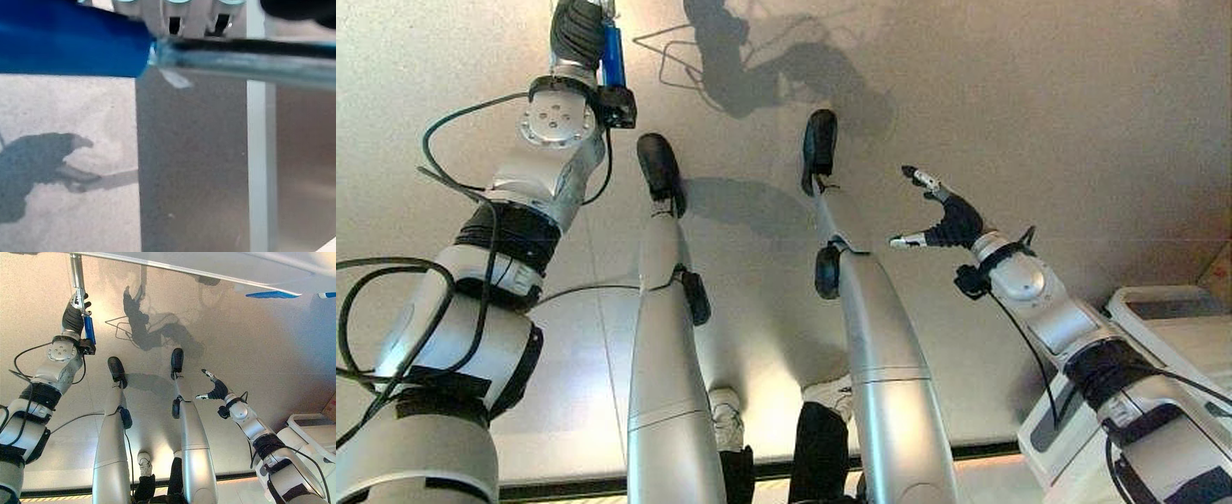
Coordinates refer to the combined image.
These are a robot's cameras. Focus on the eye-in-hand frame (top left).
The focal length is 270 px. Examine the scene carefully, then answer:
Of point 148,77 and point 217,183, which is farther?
point 217,183

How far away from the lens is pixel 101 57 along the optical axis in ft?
0.332

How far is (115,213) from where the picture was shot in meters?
0.450

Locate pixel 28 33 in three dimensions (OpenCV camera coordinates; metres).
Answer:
(-0.044, -0.029, 0.086)

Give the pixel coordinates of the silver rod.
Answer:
(286, 72)

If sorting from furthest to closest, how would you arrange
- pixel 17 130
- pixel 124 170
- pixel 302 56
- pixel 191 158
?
pixel 191 158 → pixel 124 170 → pixel 17 130 → pixel 302 56

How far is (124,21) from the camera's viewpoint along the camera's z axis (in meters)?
0.098

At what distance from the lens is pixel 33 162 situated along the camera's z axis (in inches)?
14.95

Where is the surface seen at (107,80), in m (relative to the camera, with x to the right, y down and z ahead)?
(-0.100, -0.076, 0.451)

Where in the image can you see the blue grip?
(12, 38)

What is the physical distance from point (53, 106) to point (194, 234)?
368 millimetres

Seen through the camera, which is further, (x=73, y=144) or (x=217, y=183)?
(x=217, y=183)

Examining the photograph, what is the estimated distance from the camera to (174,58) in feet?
0.339

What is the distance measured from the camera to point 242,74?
0.303 ft

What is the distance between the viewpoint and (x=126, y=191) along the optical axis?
0.463 m

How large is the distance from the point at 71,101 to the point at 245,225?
0.488m

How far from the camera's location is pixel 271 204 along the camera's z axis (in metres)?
0.364

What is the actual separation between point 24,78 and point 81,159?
0.457 feet
